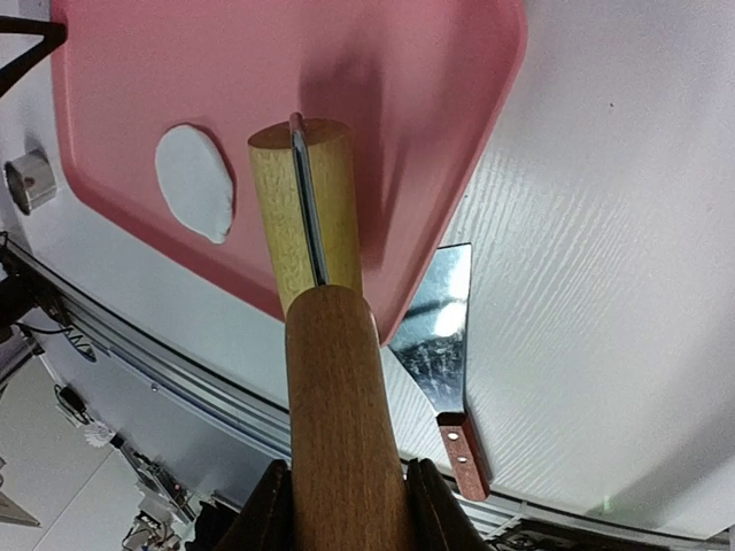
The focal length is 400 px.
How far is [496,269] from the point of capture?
19.2 centimetres

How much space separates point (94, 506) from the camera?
4.290ft

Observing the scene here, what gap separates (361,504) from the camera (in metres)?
0.07

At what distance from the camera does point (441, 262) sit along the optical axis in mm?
202

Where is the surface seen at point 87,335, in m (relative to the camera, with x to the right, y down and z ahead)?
(-0.382, 0.084, 0.463)

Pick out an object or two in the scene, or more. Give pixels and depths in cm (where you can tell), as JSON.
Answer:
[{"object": "red handle", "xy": [462, 456], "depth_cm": 27.2}, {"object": "small metal ring cutter", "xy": [29, 184]}, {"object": "dumpling wrapper", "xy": [193, 181], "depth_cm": 23.0}]

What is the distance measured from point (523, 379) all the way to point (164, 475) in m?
0.84

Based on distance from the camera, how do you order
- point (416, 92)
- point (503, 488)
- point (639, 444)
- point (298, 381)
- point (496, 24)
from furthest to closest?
1. point (503, 488)
2. point (639, 444)
3. point (416, 92)
4. point (496, 24)
5. point (298, 381)

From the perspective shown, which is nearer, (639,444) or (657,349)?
(657,349)

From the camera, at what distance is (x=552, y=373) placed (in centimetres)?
21.5

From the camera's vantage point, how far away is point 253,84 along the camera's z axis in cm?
18.1

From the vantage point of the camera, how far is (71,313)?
1.487ft

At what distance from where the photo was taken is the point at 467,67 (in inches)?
5.60

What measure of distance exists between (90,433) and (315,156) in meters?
0.93

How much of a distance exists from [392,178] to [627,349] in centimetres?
16.2

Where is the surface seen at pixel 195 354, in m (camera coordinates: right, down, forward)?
(-0.162, 0.077, 0.366)

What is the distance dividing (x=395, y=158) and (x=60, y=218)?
15.16 inches

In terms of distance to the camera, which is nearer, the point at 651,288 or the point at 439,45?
the point at 439,45
